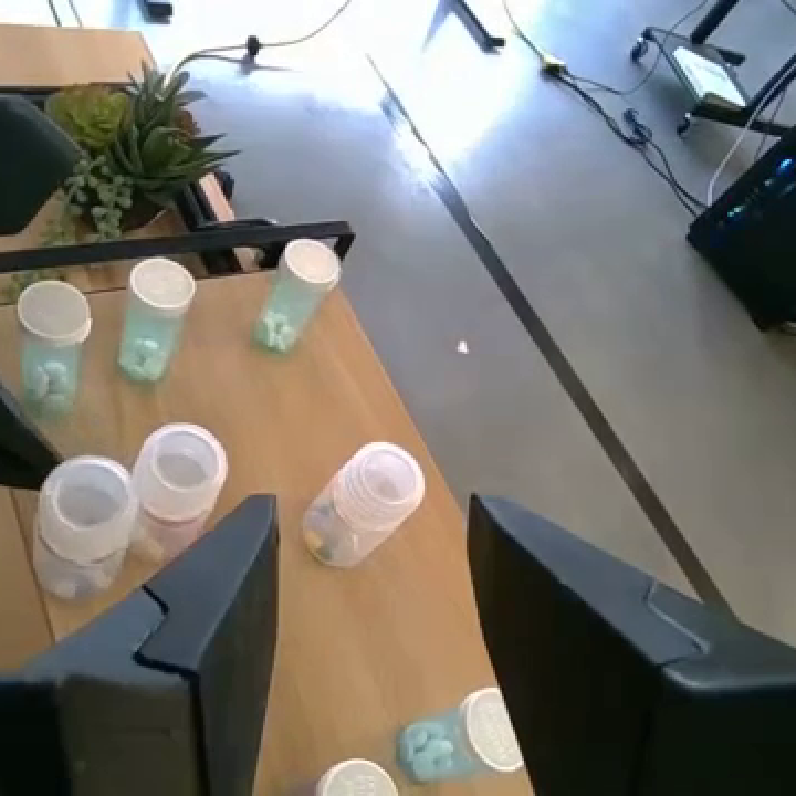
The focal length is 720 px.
> Slicing the image top to bottom at a point between the white cap near (491, 739) and the plastic cup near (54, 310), would the plastic cup be in the right or left half?
left
> Suppose a tracker confused the two and placed the white cap near (491, 739) at the plastic cup's location. In the image, is its error toward the right or left?
left
> If the picture were mirrored top-to-bottom, would the white cap near (491, 739) then sit nearer the bottom edge than the white bottle near (374, 494)?
no
